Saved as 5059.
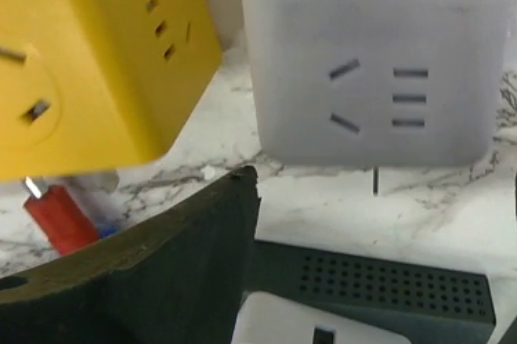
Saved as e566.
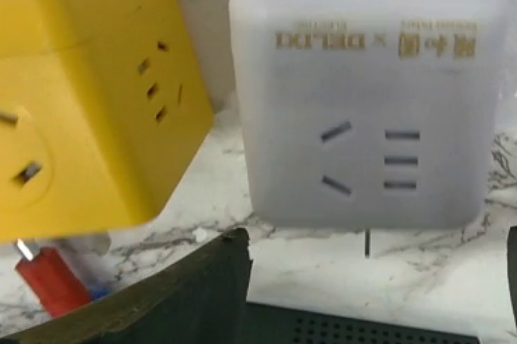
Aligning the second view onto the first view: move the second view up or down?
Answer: Up.
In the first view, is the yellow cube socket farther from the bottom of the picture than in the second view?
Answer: Yes.
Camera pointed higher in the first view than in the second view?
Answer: No.
